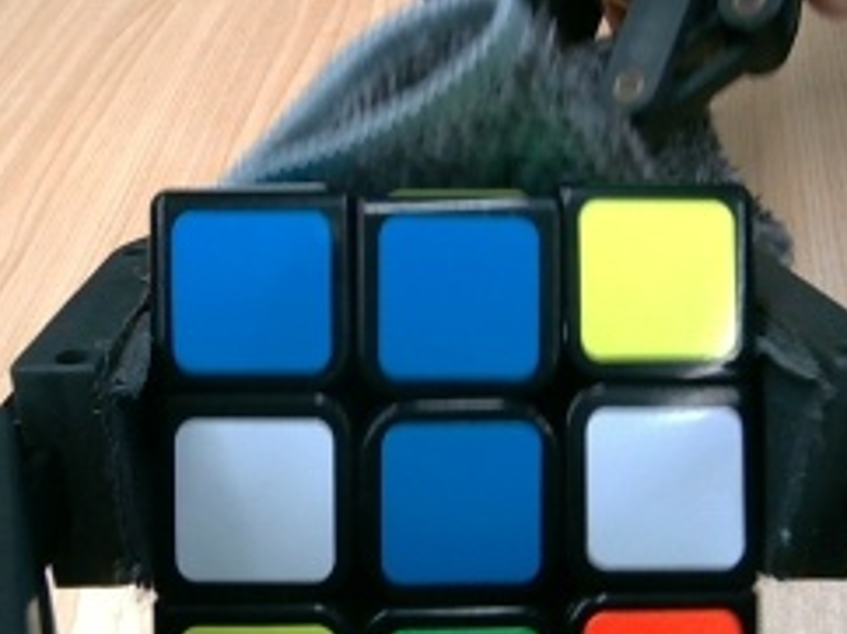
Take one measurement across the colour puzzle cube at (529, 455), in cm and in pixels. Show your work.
True size: about 6.2 cm
Endpoints: (155, 455), (757, 455)
Apparent size = 757 - 155 = 602 px
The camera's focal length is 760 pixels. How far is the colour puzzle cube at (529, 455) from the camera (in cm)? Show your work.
Depth = focal length * true size / apparent size = 760 * 6.2 / 602 = 7.8 cm
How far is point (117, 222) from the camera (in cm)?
30.3
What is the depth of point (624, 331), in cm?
7.7
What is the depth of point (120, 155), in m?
0.328
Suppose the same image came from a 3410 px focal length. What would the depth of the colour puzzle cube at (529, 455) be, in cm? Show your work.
Depth = focal length * true size / apparent size = 3410 * 6.2 / 602 = 35.1 cm
